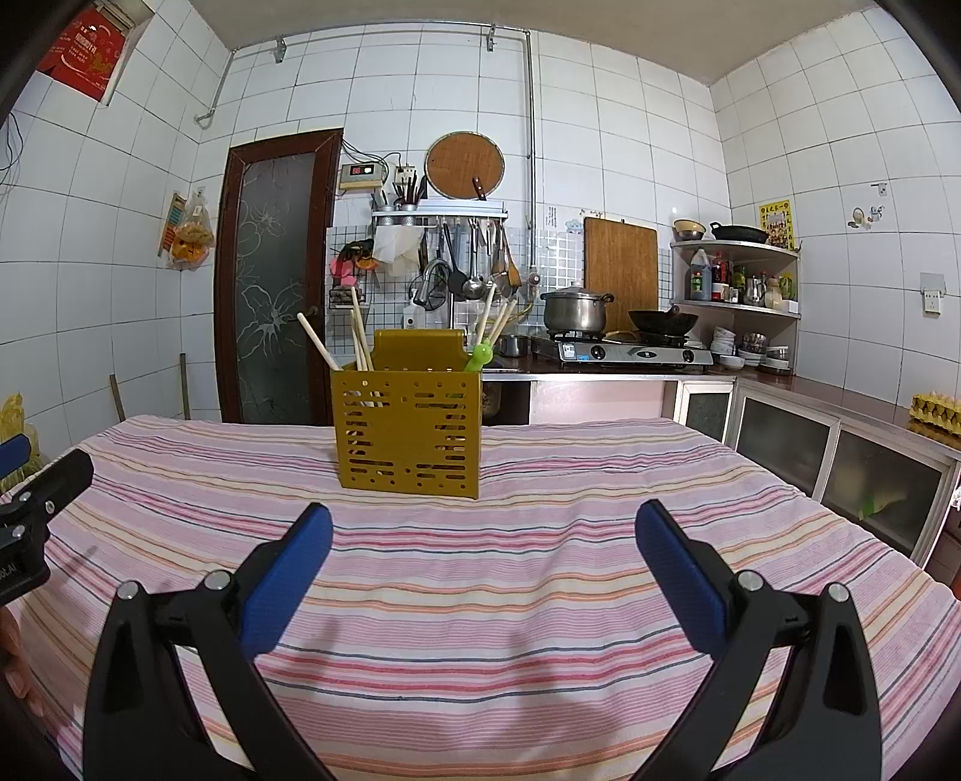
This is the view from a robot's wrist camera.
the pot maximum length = 0.23 m
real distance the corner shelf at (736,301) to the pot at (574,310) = 0.96 m
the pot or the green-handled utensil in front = the green-handled utensil
